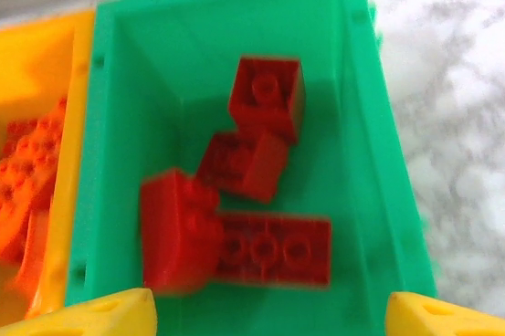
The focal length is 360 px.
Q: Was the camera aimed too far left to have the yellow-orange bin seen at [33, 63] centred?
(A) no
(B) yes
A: A
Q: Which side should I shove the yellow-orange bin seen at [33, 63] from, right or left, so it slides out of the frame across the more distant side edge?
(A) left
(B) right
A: A
